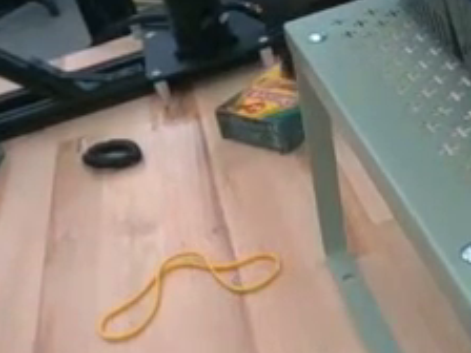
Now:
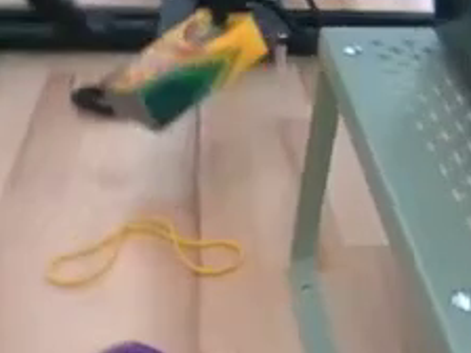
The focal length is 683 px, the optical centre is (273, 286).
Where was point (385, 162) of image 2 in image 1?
[371, 138]
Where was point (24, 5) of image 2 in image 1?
[17, 88]
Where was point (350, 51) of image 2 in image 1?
[315, 38]
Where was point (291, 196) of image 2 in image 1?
[312, 192]
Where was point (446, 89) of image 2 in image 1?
[419, 45]
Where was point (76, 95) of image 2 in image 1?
[87, 158]
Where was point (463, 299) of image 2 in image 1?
out of view
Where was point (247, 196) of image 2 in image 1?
[269, 204]
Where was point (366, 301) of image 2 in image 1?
[411, 273]
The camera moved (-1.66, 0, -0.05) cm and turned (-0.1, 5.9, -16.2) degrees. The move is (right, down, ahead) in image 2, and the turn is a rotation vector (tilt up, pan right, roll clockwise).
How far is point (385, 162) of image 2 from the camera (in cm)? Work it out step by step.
Same point in image 1: (371, 138)
Lens distortion: small
Without the rotation = (371, 138) rotated by (0.1, -5.9, 16.2) degrees = (338, 162)
Parallax in x = 338 - 385 = -47 px
Pixels from centre = 338 - 273 = 65 px
Depth = (focal length · move right - pixels from centre · move ahead) / parallax = (683 · (-1.66) - 65 · (-0.05)) / (-47) = (-1133.78 - (-3.25)) / (-47) = -1130.53 / (-47) = 24.1 cm
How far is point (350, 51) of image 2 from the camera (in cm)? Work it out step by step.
Same point in image 1: (315, 38)
Lens distortion: small
Without the rotation = (315, 38) rotated by (0.1, -5.9, 16.2) degrees = (313, 50)
Parallax in x = 313 - 350 = -37 px
Pixels from centre = 313 - 273 = 40 px
Depth = (focal length · move right - pixels from centre · move ahead) / parallax = (683 · (-1.66) - 40 · (-0.05)) / (-37) = (-1133.78 - (-2)) / (-37) = -1131.78 / (-37) = 30.6 cm
